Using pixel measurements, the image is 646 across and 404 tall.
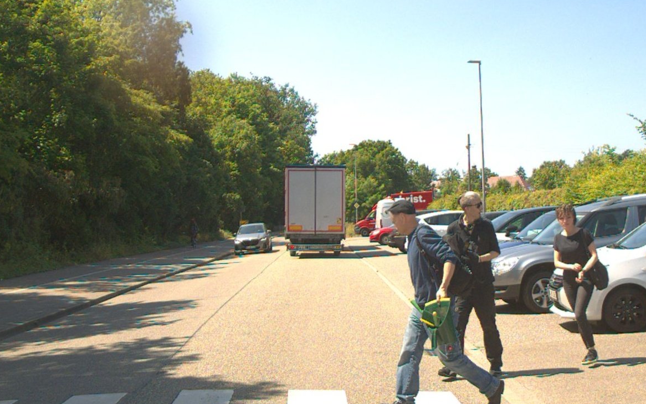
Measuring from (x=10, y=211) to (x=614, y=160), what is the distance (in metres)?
20.0

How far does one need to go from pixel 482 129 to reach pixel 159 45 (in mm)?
29284

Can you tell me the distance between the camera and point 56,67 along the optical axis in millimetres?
37334

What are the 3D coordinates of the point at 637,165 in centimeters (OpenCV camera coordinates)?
(871, -96, 2476)

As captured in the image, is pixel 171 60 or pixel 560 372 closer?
pixel 560 372

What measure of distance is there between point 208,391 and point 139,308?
374 inches

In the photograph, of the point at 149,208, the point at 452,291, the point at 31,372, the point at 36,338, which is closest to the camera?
the point at 452,291

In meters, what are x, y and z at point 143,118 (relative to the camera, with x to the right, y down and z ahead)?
(-10.40, -4.62, 52.08)

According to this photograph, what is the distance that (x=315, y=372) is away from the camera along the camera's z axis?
936 centimetres

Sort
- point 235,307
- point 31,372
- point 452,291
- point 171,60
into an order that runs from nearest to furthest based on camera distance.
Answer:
point 452,291 → point 31,372 → point 235,307 → point 171,60

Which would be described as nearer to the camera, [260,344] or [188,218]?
[260,344]

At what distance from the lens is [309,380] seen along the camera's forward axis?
8.84 metres

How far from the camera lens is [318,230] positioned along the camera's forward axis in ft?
122

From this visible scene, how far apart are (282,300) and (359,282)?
490 cm

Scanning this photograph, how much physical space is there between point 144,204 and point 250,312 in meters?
36.3

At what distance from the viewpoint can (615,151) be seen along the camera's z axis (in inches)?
1149

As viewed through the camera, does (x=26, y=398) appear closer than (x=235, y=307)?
Yes

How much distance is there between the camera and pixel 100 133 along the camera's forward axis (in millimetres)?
38881

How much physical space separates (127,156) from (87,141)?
7.88m

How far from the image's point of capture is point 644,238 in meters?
11.7

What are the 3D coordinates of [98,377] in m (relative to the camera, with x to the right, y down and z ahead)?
(-2.38, 1.78, 9.47)

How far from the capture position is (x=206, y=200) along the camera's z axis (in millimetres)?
67843

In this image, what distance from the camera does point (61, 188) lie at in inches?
1315
